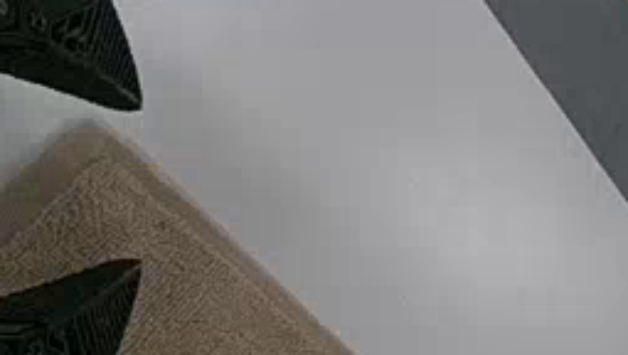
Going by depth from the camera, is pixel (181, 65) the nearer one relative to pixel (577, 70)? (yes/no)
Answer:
yes
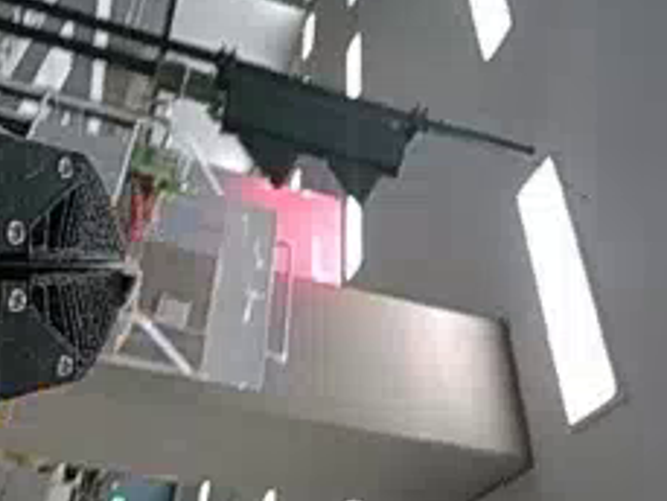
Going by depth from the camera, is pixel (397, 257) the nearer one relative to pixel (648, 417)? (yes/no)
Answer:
no
